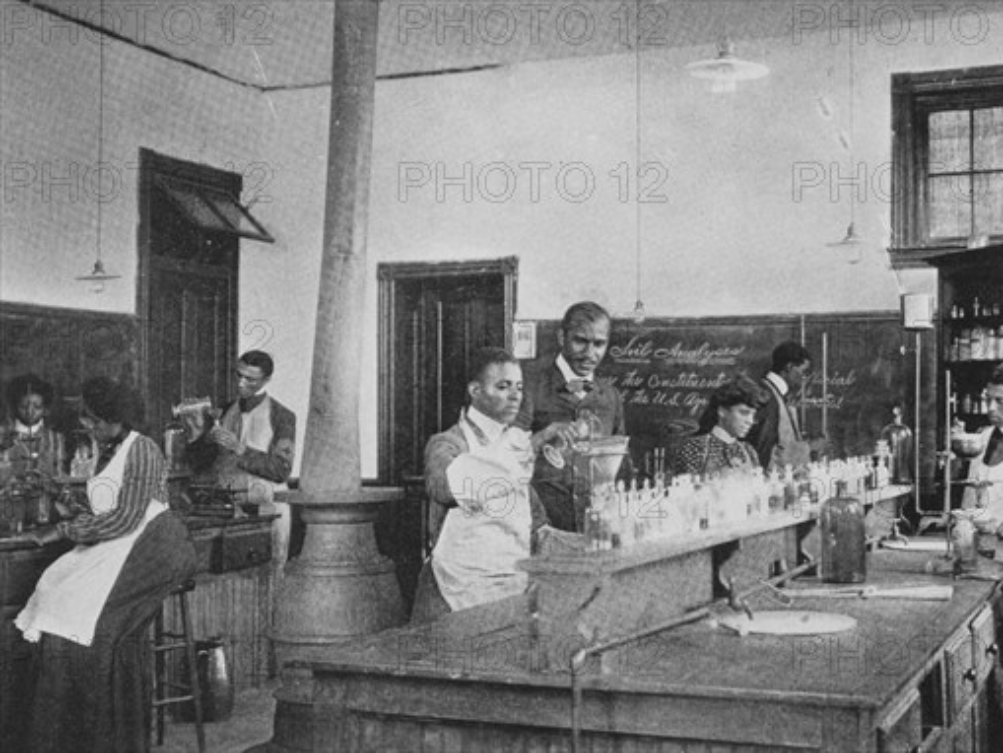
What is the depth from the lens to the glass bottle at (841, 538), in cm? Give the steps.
Edge pixels: (842, 481), (844, 584)
Real size parallel to the image plane ≈ 34.7 cm
Apparent size = √((844 - 842)² + (584 - 481)²) = 103 px
Focal length ≈ 1310 px
Depth = focal length · real size / apparent size = 1310 · 34.7 / 103 = 441.3 cm
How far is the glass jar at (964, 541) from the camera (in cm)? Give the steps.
Edge pixels: (967, 510), (962, 564)
Real size parallel to the image plane ≈ 19.4 cm
Apparent size = √((967 - 962)² + (564 - 510)²) = 54 px
Depth = focal length · real size / apparent size = 1310 · 19.4 / 54 = 470.6 cm
